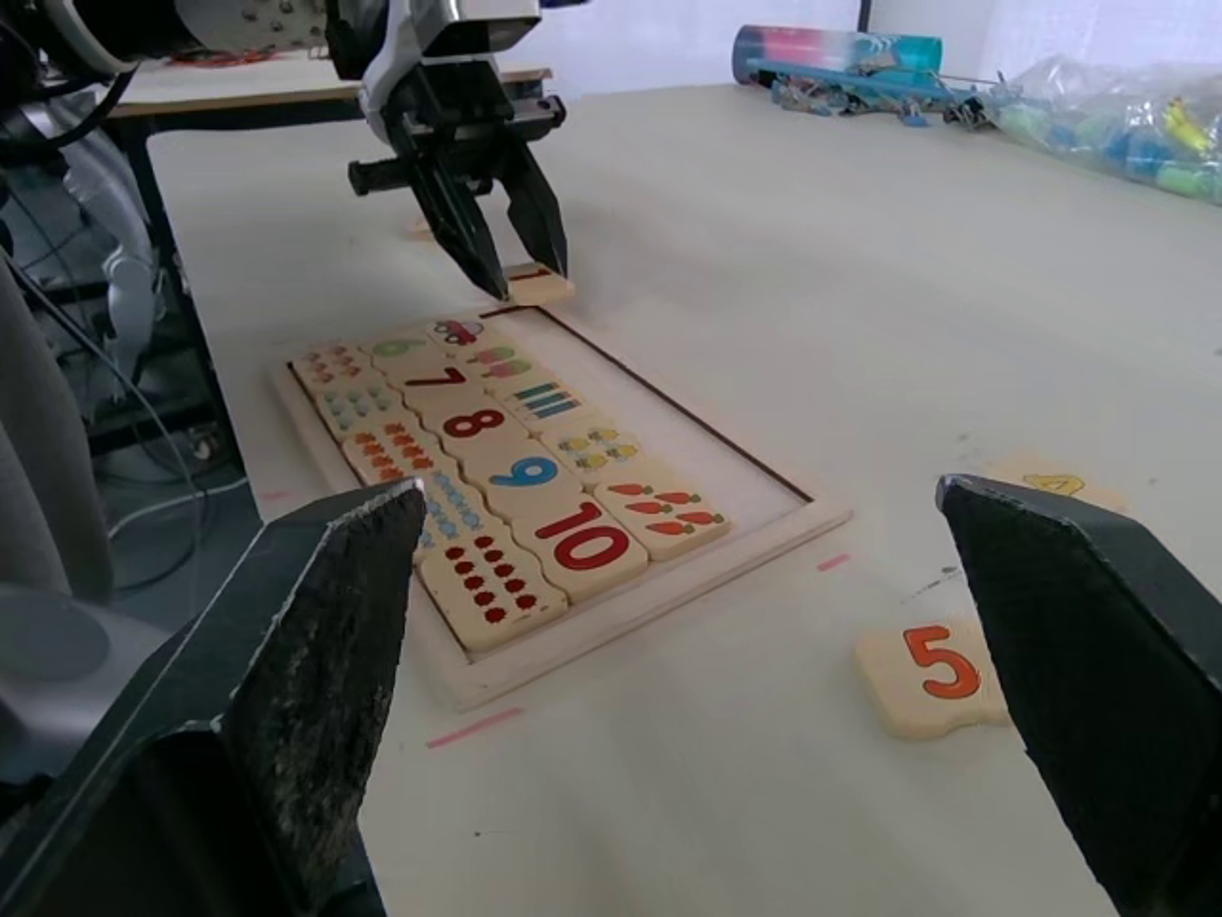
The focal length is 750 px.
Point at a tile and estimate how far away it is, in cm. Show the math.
Pixel: (485, 583)
Opposite edges: (441, 611), (537, 563)
Apparent size = √((537 − 441)² + (611 − 563)²) = 107 px
Physical size ≈ 2.8 cm
Distance from the camera = focal length × physical size / apparent size = 750 × 2.8 / 107 = 19.6 cm
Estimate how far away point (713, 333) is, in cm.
32.9
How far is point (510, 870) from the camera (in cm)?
13.9
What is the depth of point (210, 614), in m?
0.06
